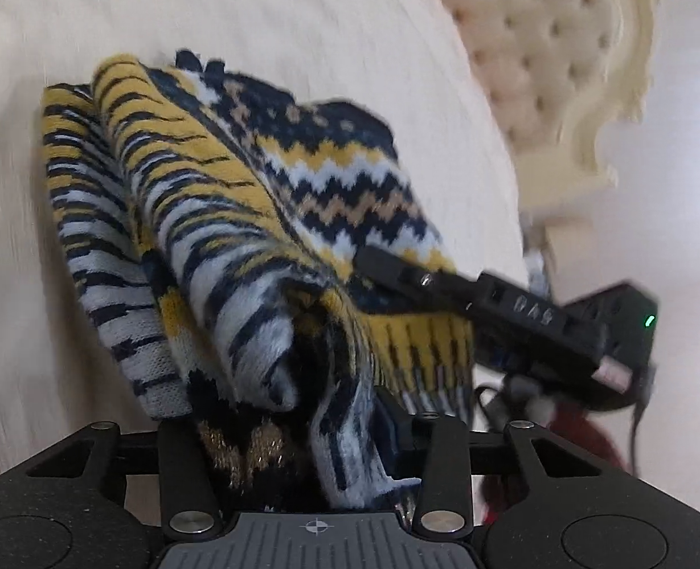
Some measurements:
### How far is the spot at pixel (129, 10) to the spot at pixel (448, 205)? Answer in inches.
21.6 inches

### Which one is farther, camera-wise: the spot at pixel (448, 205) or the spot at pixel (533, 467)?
The spot at pixel (448, 205)

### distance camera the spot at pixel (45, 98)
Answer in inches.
4.4 inches

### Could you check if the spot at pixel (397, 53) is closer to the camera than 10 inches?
No

